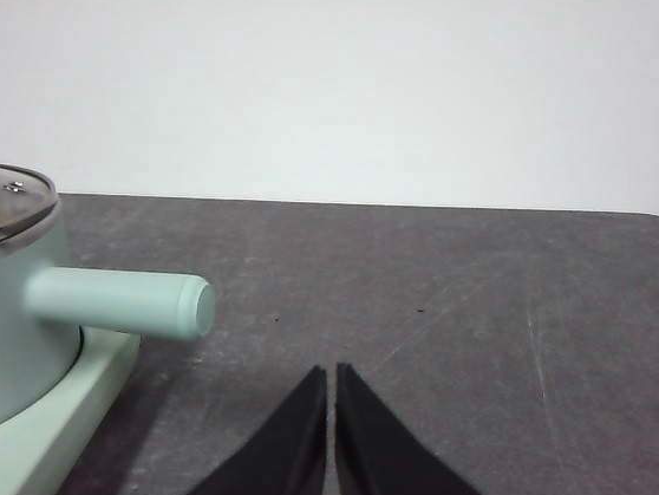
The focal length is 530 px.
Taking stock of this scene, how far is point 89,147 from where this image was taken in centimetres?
73.2

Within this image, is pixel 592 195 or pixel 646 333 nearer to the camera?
pixel 646 333

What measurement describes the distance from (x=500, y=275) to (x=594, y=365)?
15.7cm

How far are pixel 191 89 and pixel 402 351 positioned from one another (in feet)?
1.53

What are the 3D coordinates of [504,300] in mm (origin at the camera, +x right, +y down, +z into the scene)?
(164, 50, 499)

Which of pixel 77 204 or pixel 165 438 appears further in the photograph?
pixel 77 204

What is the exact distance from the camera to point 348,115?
704mm

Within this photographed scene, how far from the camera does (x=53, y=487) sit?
24.9cm

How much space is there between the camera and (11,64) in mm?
691

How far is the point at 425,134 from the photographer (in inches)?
27.95

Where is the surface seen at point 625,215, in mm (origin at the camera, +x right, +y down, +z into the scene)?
(409, -44, 741)

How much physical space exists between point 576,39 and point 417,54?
192mm

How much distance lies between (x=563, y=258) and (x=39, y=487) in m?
0.54

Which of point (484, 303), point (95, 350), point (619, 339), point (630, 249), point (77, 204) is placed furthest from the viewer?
point (77, 204)

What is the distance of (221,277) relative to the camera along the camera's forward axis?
52.9 cm

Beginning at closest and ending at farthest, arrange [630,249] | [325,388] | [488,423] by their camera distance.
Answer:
[325,388], [488,423], [630,249]

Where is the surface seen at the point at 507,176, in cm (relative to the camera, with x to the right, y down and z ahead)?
(24.2, -9.6, 72.8)

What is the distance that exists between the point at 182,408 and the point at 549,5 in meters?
0.61

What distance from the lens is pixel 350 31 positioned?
2.177ft

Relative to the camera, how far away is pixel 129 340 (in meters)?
0.33

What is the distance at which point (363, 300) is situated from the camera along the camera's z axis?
493mm

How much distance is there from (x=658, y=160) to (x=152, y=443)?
2.314 ft
